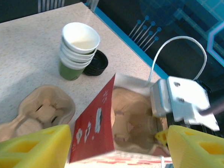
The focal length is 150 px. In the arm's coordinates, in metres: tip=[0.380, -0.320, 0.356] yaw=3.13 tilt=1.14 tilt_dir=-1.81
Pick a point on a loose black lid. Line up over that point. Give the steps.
Loose black lid: at (96, 63)
Where the gripper would land: (55, 166)
Gap right in the picture ≈ 0.055 m
Gap up in the picture ≈ 0.304 m
Picture right, in the arm's axes = (cos(yaw), sin(yaw)) = (cos(3.13), sin(3.13)) = (-1.000, 0.012)
Picture up, in the arm's axes = (-sin(yaw), cos(yaw)) = (-0.012, -1.000)
Move = gap right × picture right + gap up × picture up = 0.055 × (-1.000, 0.012) + 0.304 × (-0.012, -1.000) = (-0.059, -0.303) m
Target = tip + move = (0.380, -0.320) + (-0.059, -0.303) = (0.321, -0.623) m
Distance to move = √((-0.059)² + (-0.303)²) = 0.309 m
Lined up before moving (within 0.02 m)? 0.309 ≥ 0.02, so no
